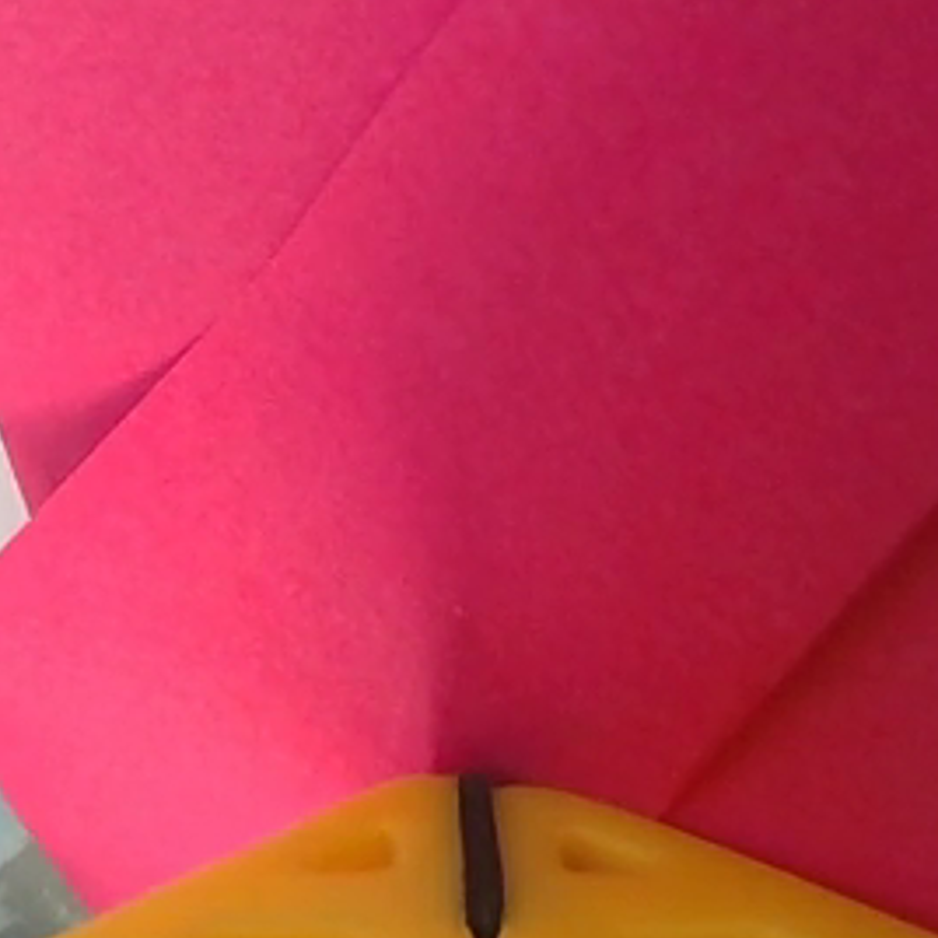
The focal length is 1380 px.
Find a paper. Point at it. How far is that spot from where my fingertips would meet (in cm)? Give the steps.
Where the fingertips would meet: at (491, 849), depth ≈ 9.3 cm
Paper: at (761, 176), depth ≈ 5.3 cm
Ahead = object depth - fingertip depth = 5.3 - 9.3 = -4.0 cm
Right of the fingertips ≈ 1.0 cm
Down from the fingertips ≈ -4.1 cm
Straight-line distance = √(ahead² + right² + down²) = √((-4.0)² + 1.0² + (-4.1)²) = 5.8 cm
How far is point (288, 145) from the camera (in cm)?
6.9
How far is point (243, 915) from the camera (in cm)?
7.0
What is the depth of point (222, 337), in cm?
7.7
